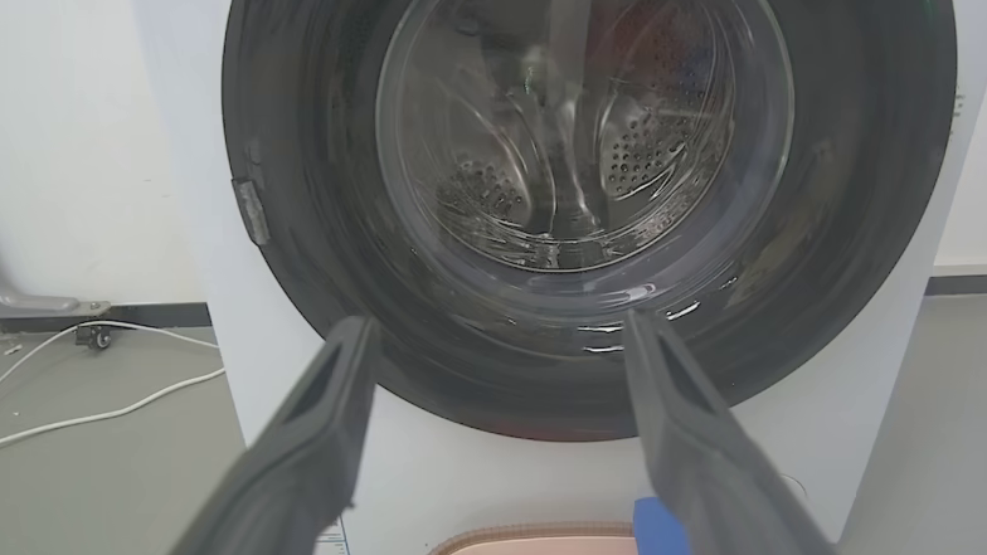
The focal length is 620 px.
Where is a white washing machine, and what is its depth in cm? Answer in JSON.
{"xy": [553, 77], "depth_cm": 47.0}
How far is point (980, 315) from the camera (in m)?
1.156
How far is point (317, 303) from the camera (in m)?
0.469
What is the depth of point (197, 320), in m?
1.160
